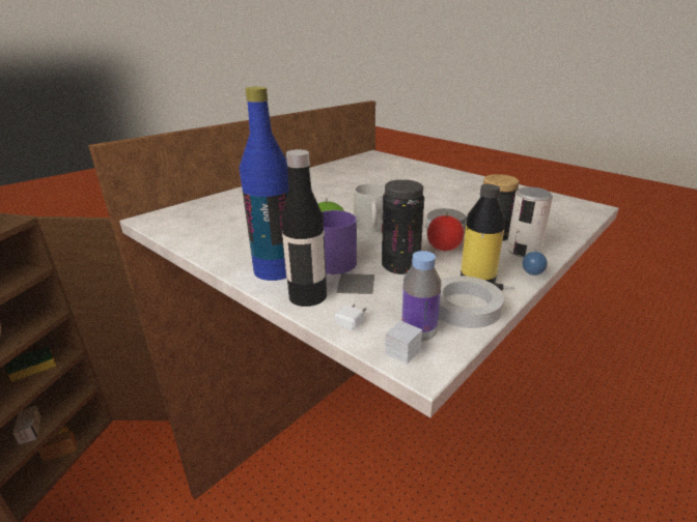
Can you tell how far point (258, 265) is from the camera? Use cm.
Estimated at 76.2 centimeters.

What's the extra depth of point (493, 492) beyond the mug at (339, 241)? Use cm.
Just about 64.4 centimeters.

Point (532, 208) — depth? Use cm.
77.2 centimeters or so.

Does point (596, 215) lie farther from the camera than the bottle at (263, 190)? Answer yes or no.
Yes.

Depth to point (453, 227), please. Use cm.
81.4 centimeters.

